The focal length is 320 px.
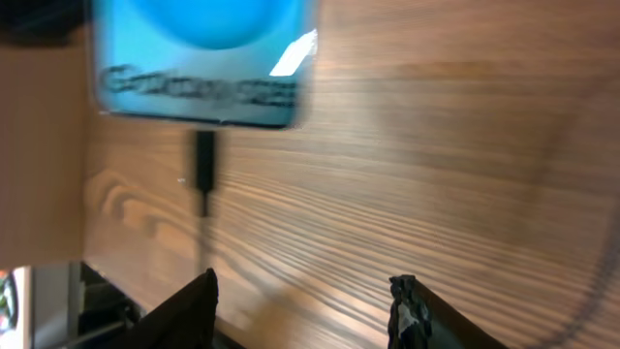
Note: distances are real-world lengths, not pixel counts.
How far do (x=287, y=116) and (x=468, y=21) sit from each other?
223 millimetres

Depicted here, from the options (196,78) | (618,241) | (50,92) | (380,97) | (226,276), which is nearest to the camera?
(196,78)

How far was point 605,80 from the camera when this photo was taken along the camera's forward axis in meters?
0.20

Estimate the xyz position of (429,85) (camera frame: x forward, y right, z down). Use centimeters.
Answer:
(27.1, 10.6, -7.6)

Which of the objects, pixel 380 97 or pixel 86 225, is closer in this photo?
pixel 380 97

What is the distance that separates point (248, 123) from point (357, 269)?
0.805 ft

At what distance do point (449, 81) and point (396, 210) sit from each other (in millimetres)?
120

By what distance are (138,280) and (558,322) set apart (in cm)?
64.3

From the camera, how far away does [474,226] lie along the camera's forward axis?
0.25 metres

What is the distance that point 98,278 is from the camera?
8.032ft

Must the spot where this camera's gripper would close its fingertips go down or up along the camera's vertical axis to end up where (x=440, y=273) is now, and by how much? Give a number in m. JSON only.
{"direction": "down", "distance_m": 0.051}

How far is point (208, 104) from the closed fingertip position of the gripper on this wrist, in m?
0.07

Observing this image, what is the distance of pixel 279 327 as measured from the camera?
38.1 centimetres

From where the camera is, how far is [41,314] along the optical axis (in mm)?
2137

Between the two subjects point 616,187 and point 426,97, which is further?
point 426,97

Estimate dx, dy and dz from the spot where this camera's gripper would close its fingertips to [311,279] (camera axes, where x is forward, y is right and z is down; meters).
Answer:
(0.255, 0.005, 0.083)

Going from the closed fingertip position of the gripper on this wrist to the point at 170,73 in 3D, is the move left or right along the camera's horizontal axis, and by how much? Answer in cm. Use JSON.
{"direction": "left", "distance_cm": 4.5}

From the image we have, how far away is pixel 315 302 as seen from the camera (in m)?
0.35

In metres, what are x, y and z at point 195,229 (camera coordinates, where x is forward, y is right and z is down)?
(0.480, -0.171, 0.085)

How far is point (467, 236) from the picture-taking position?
0.838 feet

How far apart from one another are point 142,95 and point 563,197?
265mm

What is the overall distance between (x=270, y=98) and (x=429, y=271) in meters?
0.23

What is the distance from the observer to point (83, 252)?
773 mm

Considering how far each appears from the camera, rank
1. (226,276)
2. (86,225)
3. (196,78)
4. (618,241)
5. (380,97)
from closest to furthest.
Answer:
(196,78), (618,241), (380,97), (226,276), (86,225)

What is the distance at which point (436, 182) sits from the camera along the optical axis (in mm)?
269

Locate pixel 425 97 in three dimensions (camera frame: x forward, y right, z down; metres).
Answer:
(0.273, 0.103, -0.066)

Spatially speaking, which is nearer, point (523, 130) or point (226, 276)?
point (523, 130)
